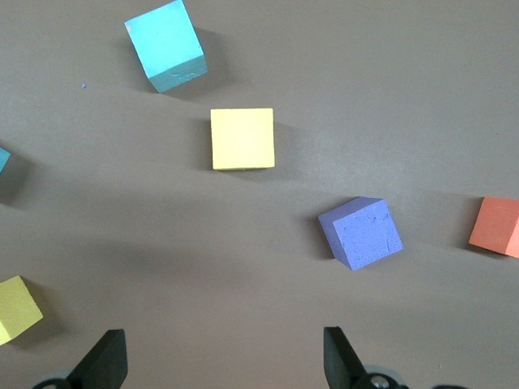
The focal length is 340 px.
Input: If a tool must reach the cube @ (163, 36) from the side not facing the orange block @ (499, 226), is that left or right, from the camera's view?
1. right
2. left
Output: 2
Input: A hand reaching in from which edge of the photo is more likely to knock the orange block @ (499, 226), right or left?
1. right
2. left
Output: 1
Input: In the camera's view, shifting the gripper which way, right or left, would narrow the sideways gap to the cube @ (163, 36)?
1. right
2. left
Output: 2
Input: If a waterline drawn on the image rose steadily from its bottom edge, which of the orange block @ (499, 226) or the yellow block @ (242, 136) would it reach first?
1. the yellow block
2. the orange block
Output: 2
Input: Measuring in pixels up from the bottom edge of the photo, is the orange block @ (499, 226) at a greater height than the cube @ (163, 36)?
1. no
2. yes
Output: 1
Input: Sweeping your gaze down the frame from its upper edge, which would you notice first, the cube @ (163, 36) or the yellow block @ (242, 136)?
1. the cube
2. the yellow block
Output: 1
